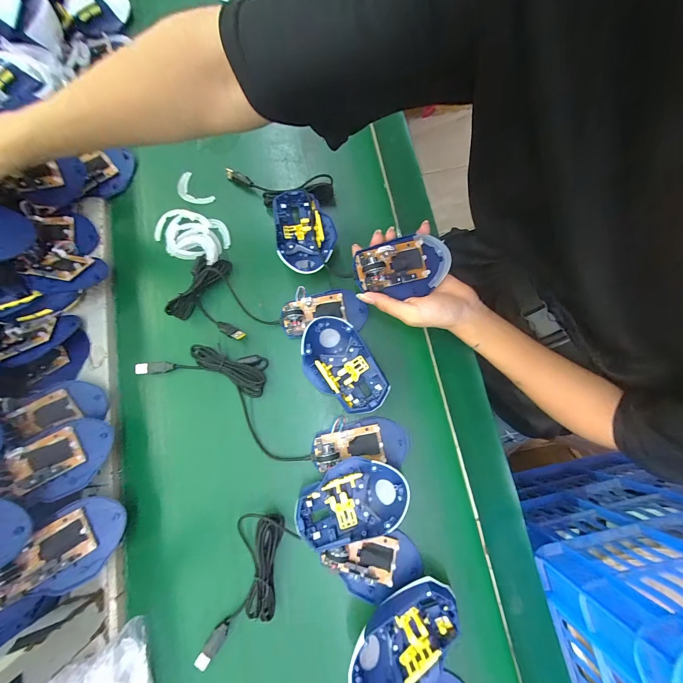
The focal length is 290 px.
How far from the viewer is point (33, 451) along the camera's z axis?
30.0cm

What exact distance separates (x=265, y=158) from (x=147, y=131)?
18.6cm

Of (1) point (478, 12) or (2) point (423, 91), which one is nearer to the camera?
(1) point (478, 12)

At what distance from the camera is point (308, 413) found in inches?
14.23

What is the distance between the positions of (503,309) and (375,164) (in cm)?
25.8

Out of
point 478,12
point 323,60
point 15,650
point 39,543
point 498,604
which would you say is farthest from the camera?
point 498,604

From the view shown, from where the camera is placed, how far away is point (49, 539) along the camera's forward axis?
28.4 cm

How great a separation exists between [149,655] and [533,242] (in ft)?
1.928

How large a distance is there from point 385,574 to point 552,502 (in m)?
0.307

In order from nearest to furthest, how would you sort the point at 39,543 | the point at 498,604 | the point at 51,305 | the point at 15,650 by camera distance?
the point at 15,650 < the point at 39,543 < the point at 498,604 < the point at 51,305

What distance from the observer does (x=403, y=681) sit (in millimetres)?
273

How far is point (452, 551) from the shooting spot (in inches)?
12.75

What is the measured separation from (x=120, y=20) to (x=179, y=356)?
0.553 metres

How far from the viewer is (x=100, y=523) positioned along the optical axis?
0.991 feet

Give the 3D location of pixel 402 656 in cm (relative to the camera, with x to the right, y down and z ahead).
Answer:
(6.2, 31.7, 29.0)

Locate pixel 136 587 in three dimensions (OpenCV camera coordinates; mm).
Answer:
(-223, 269, 314)

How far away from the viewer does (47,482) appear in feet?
0.964

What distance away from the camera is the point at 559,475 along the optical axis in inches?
21.00

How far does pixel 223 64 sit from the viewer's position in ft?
0.718

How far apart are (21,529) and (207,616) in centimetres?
20.5

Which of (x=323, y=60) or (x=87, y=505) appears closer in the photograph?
(x=323, y=60)

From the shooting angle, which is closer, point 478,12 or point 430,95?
point 478,12

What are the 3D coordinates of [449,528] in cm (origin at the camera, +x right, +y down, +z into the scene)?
(12.4, 21.5, 33.2)
